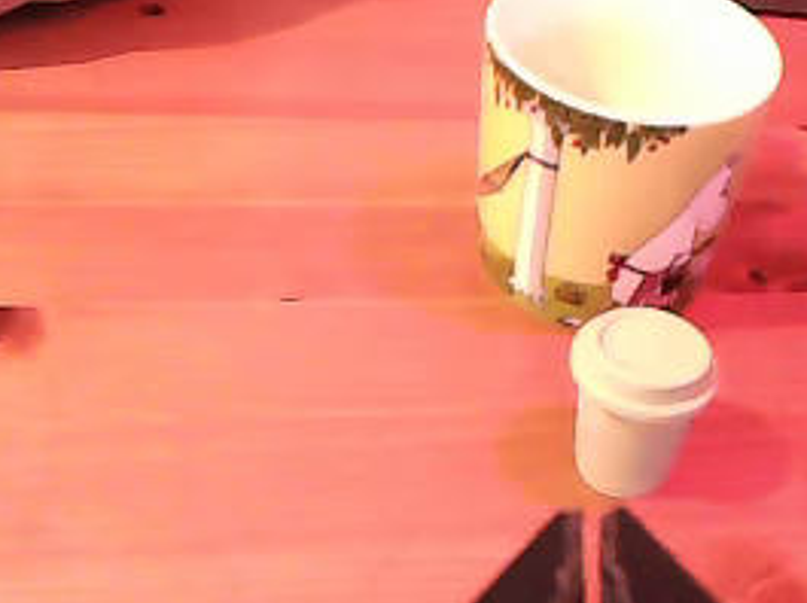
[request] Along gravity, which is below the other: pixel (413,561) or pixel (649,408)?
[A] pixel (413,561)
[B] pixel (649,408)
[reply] [A] pixel (413,561)
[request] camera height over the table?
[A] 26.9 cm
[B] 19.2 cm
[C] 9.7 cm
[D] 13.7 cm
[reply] [A] 26.9 cm
